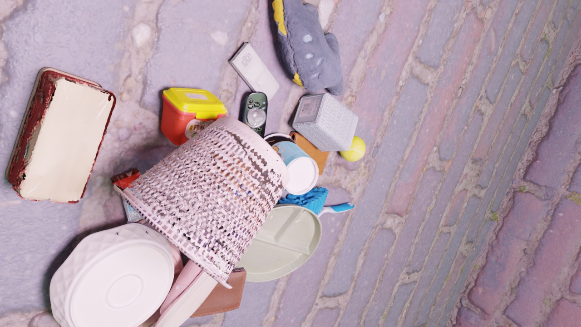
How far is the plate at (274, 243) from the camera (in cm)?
94.0
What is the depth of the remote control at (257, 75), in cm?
78.0
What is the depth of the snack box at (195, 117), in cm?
68.5
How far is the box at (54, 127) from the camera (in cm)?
55.6
